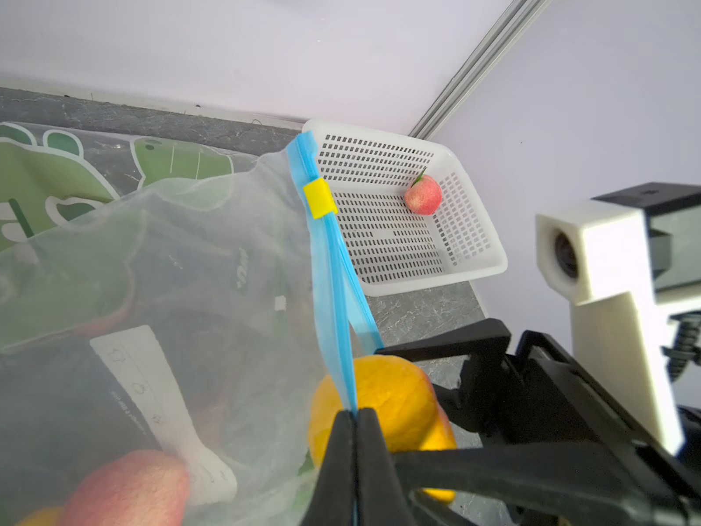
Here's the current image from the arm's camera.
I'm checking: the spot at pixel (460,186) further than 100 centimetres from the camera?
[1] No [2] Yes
1
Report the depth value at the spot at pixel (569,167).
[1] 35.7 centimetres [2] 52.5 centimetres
2
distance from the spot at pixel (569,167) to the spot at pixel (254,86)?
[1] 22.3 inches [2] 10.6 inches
1
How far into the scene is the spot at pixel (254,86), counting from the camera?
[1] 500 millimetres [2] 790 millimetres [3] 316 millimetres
1
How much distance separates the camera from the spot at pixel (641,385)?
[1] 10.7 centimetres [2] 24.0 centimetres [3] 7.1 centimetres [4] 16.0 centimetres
1
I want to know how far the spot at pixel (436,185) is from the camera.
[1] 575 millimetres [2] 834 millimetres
1
